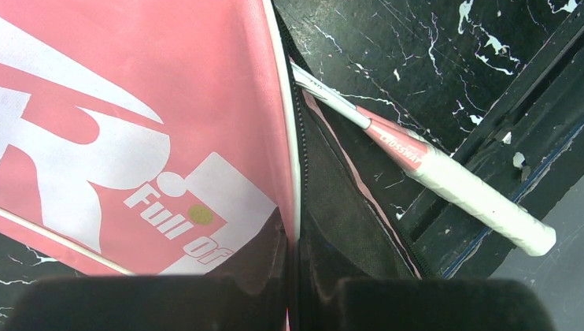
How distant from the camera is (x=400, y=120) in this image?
0.822ft

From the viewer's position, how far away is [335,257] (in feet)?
0.293

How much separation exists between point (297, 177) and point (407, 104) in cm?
16.4

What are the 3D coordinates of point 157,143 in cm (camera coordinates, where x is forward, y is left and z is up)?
(20.0, 7.8, 1.3)

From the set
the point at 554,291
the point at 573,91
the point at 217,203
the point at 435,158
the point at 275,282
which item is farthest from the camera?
the point at 554,291

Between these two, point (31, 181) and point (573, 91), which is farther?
point (573, 91)

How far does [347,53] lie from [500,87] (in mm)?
136

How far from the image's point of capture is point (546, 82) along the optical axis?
279 mm

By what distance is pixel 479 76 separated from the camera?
25.6 centimetres

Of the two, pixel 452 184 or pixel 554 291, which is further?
pixel 554 291

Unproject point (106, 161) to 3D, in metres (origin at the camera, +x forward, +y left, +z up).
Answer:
(0.199, 0.107, 0.002)

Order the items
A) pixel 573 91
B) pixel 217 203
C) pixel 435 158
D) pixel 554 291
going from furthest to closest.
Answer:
pixel 554 291 > pixel 573 91 > pixel 435 158 > pixel 217 203

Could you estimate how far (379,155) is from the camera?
25.9cm

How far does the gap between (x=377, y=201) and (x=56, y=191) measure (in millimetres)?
218

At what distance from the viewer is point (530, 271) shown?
0.377 meters

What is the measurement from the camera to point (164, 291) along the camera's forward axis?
3.2cm

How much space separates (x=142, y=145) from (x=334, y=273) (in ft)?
0.520

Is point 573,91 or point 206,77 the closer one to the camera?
point 206,77

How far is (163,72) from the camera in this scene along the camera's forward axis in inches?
7.33

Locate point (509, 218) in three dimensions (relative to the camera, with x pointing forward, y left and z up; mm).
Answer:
(288, -189, -46)

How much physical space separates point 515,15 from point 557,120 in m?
0.116

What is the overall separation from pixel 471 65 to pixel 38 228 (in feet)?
1.019

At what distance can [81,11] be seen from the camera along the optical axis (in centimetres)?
17.0
